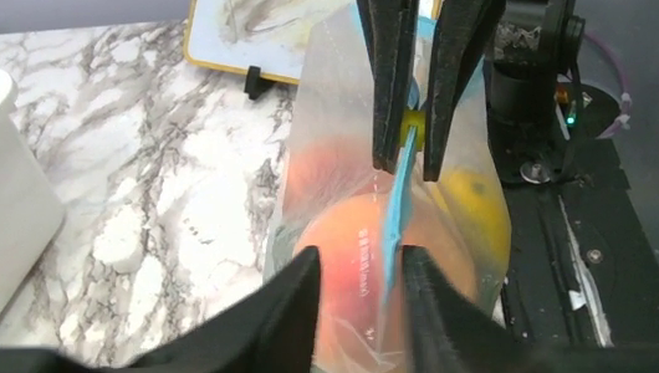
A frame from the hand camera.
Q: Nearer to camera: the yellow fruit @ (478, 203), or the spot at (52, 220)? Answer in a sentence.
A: From the camera's viewpoint, the closer of the yellow fruit @ (478, 203) and the spot at (52, 220) is the yellow fruit @ (478, 203).
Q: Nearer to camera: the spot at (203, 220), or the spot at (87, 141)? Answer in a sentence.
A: From the camera's viewpoint, the closer of the spot at (203, 220) and the spot at (87, 141) is the spot at (203, 220).
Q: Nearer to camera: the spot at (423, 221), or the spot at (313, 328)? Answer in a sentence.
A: From the camera's viewpoint, the closer of the spot at (423, 221) and the spot at (313, 328) is the spot at (313, 328).
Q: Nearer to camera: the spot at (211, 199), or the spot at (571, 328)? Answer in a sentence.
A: From the camera's viewpoint, the closer of the spot at (211, 199) and the spot at (571, 328) is the spot at (571, 328).
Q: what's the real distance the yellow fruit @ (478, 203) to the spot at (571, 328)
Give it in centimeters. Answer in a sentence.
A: The segment joining the yellow fruit @ (478, 203) and the spot at (571, 328) has a length of 23.9 cm.
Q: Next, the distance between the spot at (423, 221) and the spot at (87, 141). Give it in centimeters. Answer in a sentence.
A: distance from the spot at (423, 221) to the spot at (87, 141) is roughly 54.1 cm
